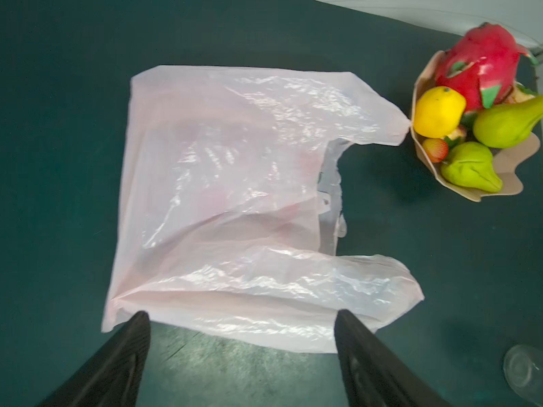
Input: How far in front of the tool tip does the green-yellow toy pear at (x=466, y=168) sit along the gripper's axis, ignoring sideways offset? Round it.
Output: approximately 27 cm
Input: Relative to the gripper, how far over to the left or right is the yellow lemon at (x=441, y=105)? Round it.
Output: right 30 cm
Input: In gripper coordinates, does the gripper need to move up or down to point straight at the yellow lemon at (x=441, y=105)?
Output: up
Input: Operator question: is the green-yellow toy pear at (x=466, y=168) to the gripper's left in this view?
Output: no
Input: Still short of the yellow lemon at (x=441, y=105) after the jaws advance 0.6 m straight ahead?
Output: no
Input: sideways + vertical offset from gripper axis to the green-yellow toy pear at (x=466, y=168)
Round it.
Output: right 35 cm, then down 3 cm
